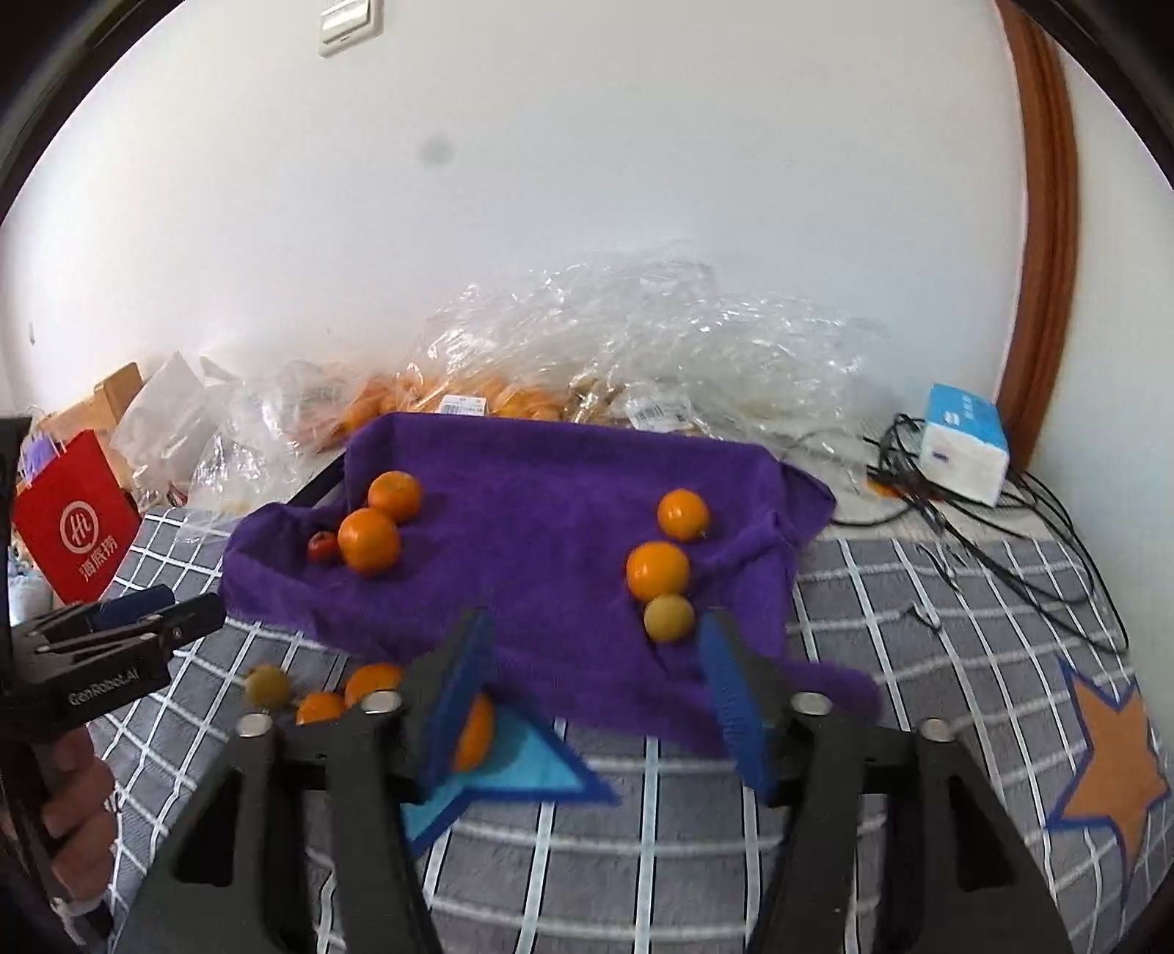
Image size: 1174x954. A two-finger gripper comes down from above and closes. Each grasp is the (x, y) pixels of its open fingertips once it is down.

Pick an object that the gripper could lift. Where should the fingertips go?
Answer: [[878, 459], [927, 485]]

